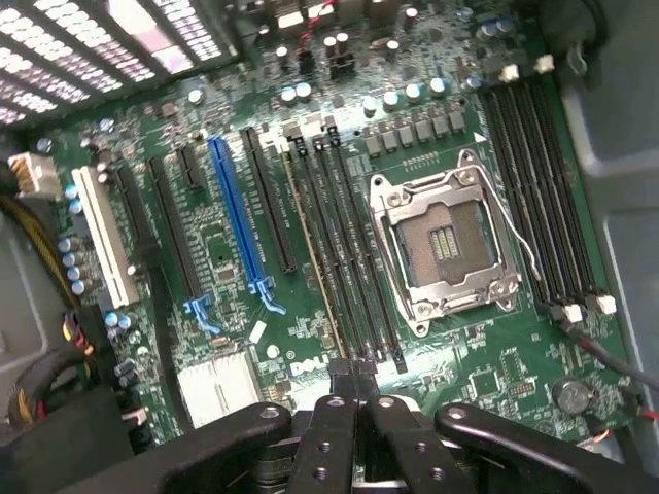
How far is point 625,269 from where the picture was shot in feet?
0.776

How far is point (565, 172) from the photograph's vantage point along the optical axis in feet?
0.801

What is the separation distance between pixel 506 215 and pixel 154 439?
10.28 inches

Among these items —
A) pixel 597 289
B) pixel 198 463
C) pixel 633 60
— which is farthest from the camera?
pixel 597 289

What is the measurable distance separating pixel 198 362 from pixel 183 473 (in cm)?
19.0

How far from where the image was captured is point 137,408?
10.22 inches

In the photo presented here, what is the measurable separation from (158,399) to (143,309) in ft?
0.195

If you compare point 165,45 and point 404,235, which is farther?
point 404,235

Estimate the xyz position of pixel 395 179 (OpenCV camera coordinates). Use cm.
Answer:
(4.1, -4.5, 25.0)

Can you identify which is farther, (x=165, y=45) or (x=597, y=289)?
(x=597, y=289)

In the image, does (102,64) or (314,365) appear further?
(314,365)

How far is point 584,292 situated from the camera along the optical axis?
0.244 metres

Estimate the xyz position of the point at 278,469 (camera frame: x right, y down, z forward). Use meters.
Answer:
(-0.012, 0.051, 0.095)

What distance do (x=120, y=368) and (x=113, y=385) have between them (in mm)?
13

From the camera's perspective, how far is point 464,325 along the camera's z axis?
9.98 inches

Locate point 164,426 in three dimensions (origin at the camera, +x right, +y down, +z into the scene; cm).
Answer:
(-10.7, 11.3, 26.1)

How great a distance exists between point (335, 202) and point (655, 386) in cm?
19.0

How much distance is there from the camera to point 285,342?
256 millimetres

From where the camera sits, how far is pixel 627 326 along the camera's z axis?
246mm

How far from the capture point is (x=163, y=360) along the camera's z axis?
9.83 inches

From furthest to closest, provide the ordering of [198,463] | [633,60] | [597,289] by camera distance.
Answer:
[597,289] → [633,60] → [198,463]

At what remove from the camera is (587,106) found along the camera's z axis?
0.765ft

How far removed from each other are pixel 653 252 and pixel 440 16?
0.181m
